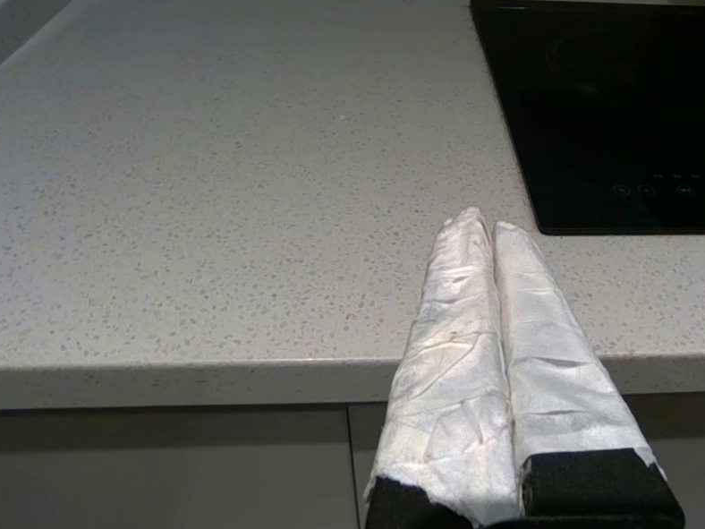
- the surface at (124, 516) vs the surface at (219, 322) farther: the surface at (124, 516)
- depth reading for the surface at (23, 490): 16.9 inches
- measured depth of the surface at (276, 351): 13.1 inches
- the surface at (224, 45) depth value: 24.8 inches
